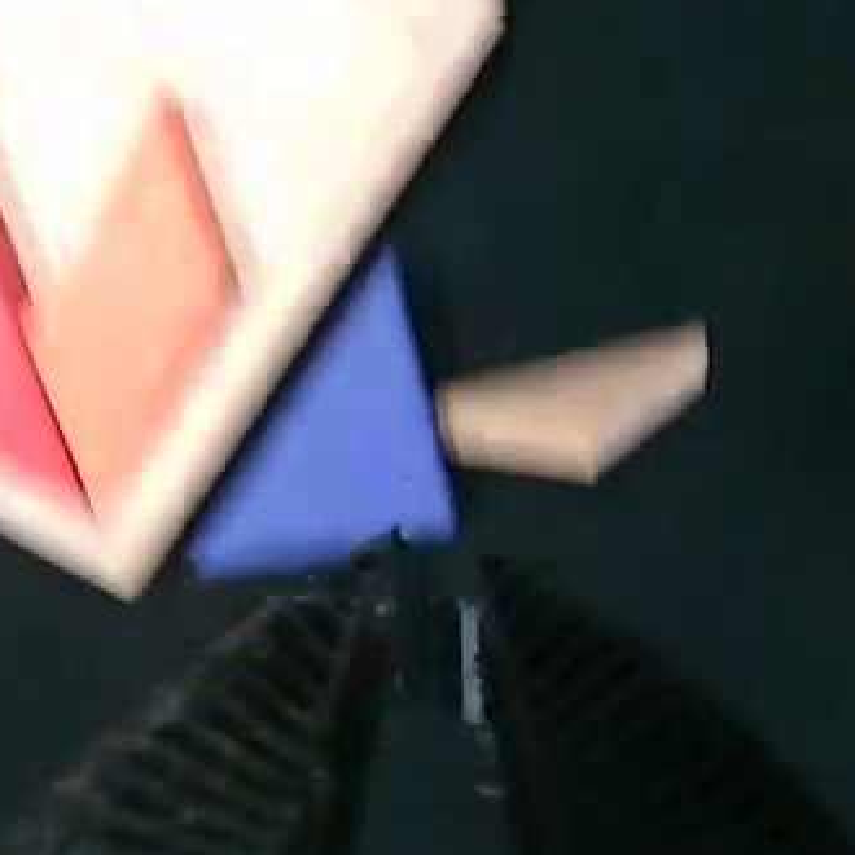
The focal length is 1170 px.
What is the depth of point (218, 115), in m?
0.18
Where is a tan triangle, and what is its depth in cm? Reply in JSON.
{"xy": [571, 415], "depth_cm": 20.1}
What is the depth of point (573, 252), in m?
0.20
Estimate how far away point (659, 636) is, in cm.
22.0
